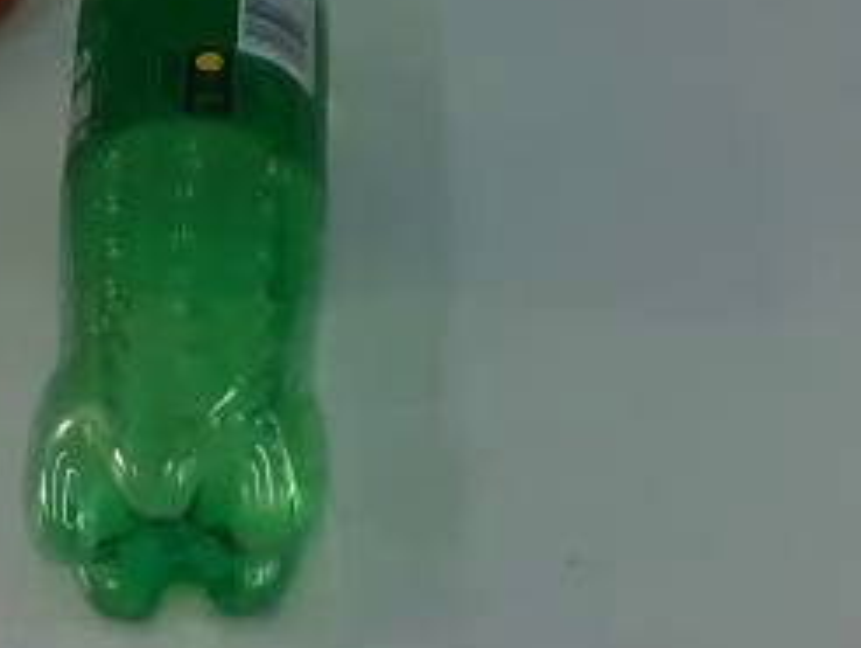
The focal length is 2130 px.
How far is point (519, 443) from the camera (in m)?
0.486
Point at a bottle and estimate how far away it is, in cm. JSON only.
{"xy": [176, 429], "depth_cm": 42.6}
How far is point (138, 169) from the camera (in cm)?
46.4
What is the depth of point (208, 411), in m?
0.429
